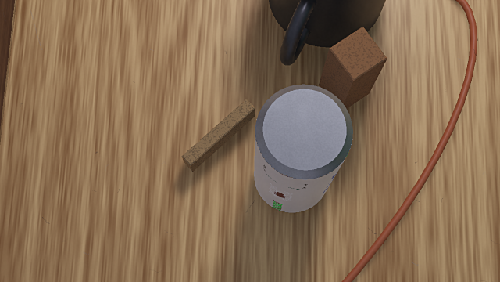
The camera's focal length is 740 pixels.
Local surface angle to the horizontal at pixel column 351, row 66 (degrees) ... 1
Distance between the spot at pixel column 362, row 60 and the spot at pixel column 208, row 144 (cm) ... 12.1
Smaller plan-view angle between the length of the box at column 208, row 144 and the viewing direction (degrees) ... 47
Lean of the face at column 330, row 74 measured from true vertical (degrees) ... 0
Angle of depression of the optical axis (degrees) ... 76
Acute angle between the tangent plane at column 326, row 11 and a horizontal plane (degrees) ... 90
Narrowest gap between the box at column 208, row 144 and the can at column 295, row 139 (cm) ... 2.3
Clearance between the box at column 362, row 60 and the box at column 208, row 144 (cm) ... 5.2
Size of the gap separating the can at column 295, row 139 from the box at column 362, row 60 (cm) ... 3.2
